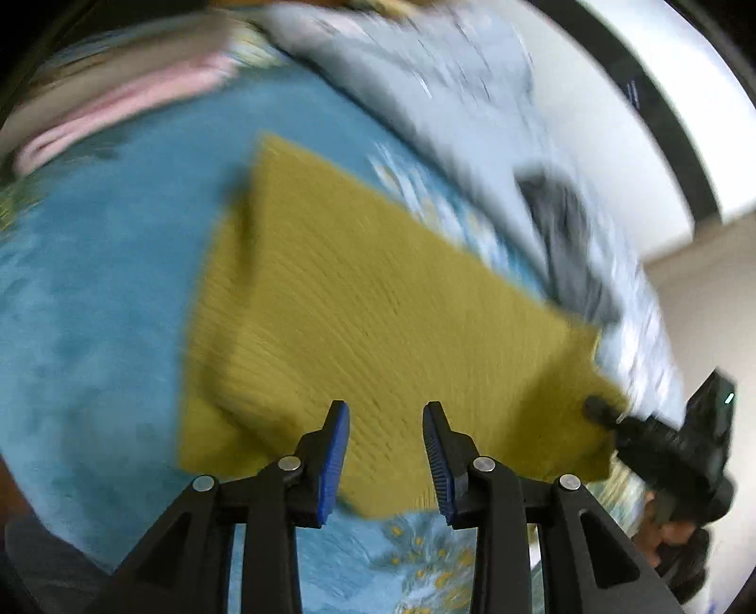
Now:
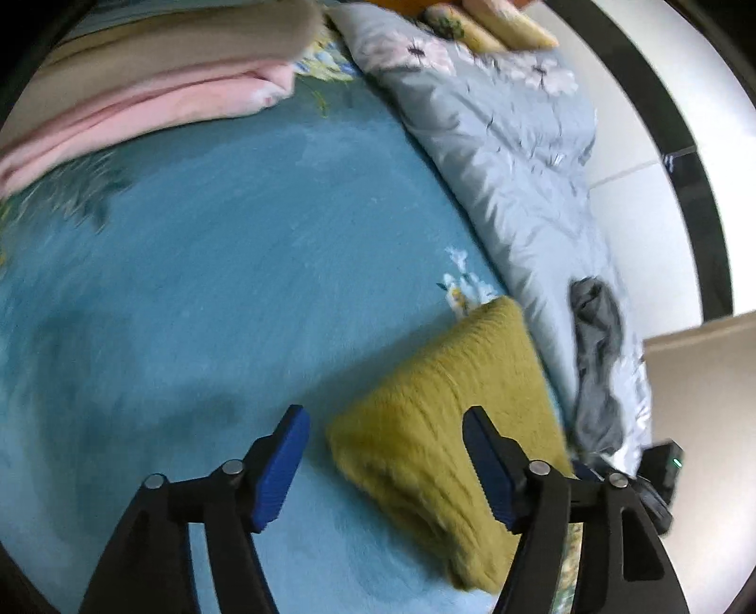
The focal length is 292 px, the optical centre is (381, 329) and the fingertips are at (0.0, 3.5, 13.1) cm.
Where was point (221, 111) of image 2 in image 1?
[185, 91]
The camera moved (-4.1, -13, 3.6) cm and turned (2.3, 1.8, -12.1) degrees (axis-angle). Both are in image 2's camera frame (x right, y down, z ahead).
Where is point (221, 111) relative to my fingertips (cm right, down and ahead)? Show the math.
Same point in image 1: (185, 91)
Lens distortion: too large to triangulate
Depth by eye ≈ 16.4 cm
Right of the camera ≈ -13.4 cm
Down from the camera ≈ -18.3 cm
From the fingertips = (right, down, depth) - fingertips = (-13.4, -18.3, 16.4) - (0.0, 3.5, 13.1) = (-13.4, -21.8, 3.3) cm
Is that point where the fingertips would close? no
